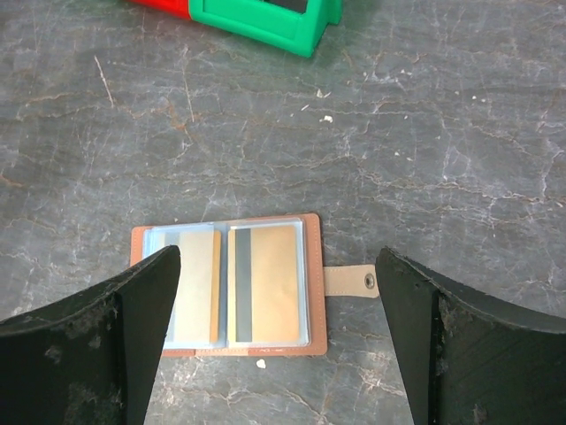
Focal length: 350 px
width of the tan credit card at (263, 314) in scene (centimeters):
5
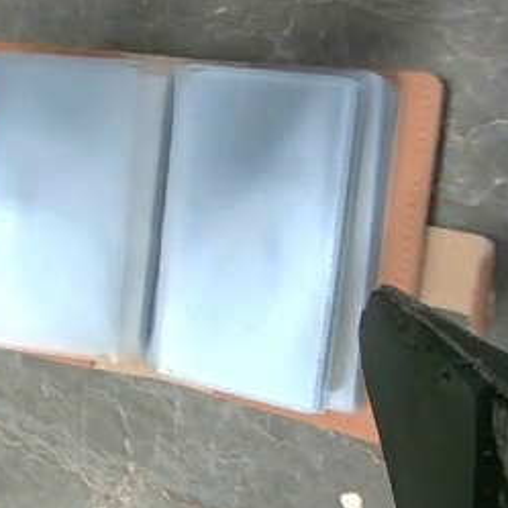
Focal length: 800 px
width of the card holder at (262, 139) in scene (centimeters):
6
